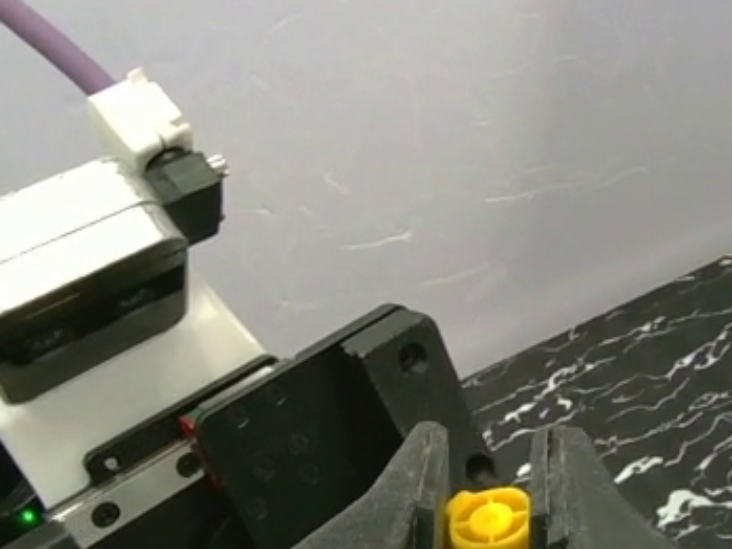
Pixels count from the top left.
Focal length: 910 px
Comparing the surface at (89, 313) with the surface at (439, 32), the object at greater depth is the surface at (439, 32).
From the viewpoint of this photo, the surface at (63, 133) is 71 centimeters away.
The surface at (149, 447) is at a depth of 21 centimeters.
In camera coordinates, the surface at (355, 214) has a depth of 79 centimeters.
The z-distance from the camera to the surface at (607, 1) is 76 centimeters.
